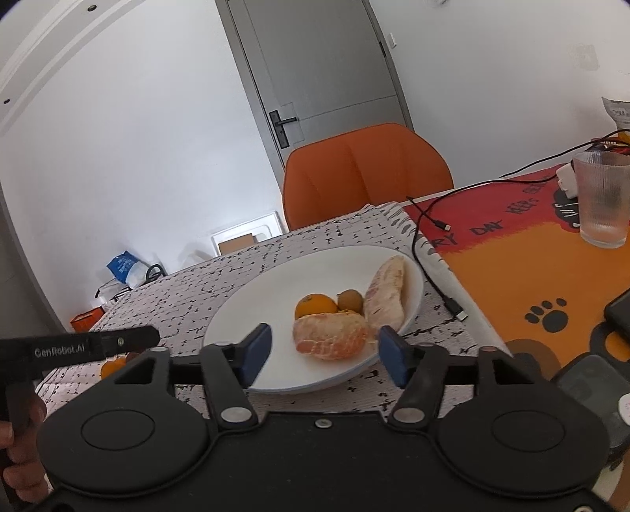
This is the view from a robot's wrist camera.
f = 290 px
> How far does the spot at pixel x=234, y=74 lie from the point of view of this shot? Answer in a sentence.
Relative to the camera, the spot at pixel x=234, y=74 sits at a depth of 1.45 m.
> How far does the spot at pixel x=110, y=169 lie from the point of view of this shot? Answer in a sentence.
Relative to the camera, the spot at pixel x=110, y=169 sits at a depth of 1.61 m.
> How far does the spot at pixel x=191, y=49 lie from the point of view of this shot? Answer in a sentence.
Relative to the camera, the spot at pixel x=191, y=49 sits at a depth of 1.35 m.
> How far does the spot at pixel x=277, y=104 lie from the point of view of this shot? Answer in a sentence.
Relative to the camera, the spot at pixel x=277, y=104 sits at a depth of 1.55 m.
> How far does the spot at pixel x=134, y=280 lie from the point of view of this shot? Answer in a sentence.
Relative to the camera, the spot at pixel x=134, y=280 sits at a depth of 1.73 m.
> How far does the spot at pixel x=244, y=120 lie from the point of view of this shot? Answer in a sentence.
Relative to the camera, the spot at pixel x=244, y=120 sits at a depth of 1.58 m.
